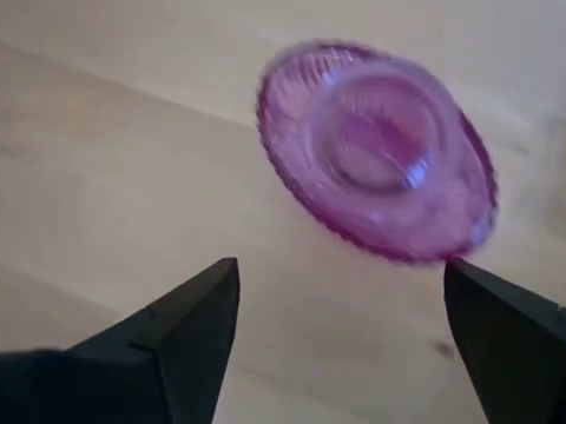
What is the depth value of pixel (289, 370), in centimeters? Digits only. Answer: 15.7
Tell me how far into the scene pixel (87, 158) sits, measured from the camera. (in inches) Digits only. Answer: 6.9
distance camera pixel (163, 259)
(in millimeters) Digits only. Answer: 167
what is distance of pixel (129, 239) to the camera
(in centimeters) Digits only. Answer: 16.9
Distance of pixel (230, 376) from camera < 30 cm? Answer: Yes.
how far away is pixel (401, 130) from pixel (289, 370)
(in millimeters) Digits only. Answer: 113
